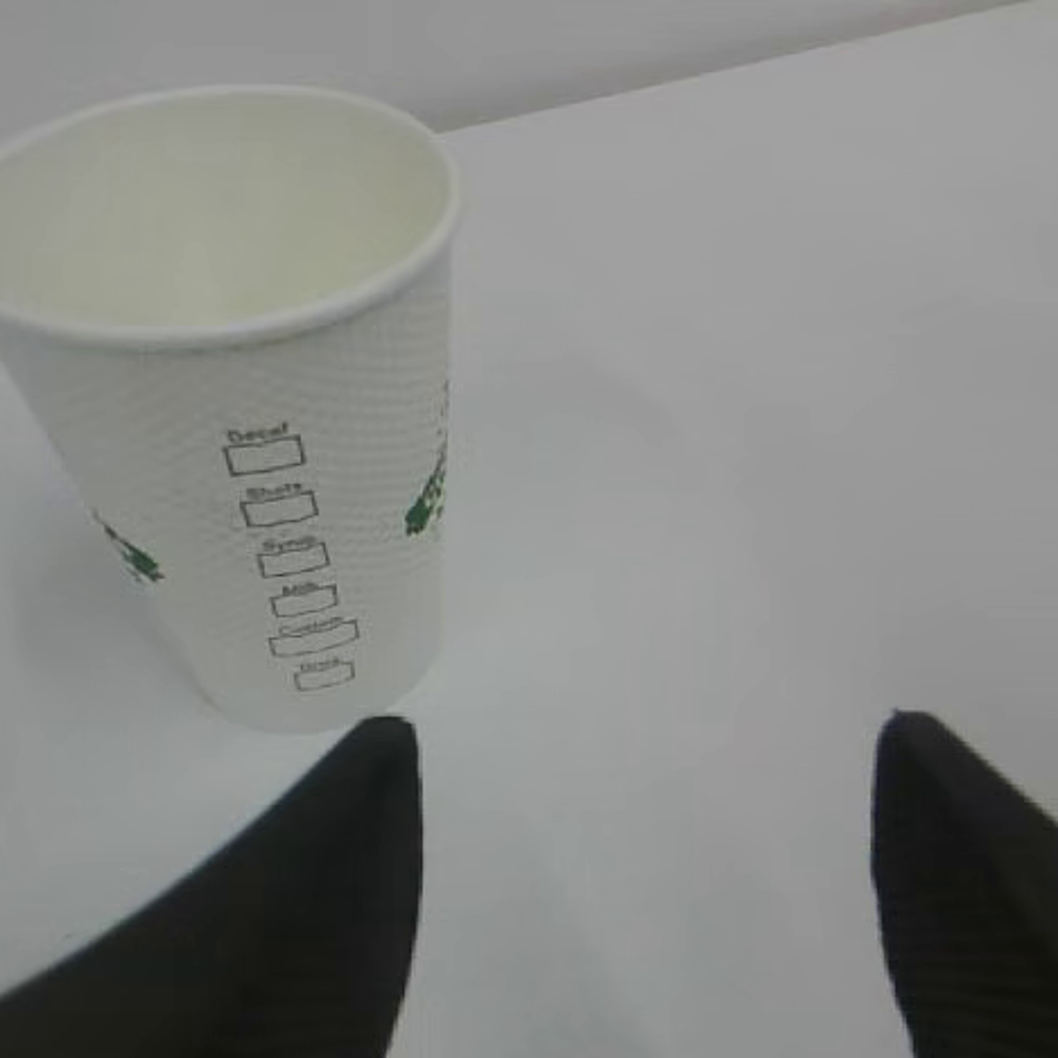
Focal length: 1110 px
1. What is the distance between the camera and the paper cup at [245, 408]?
~17.6 cm
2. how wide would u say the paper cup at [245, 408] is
~7.9 cm
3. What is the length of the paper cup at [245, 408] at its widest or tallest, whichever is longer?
~12.0 cm
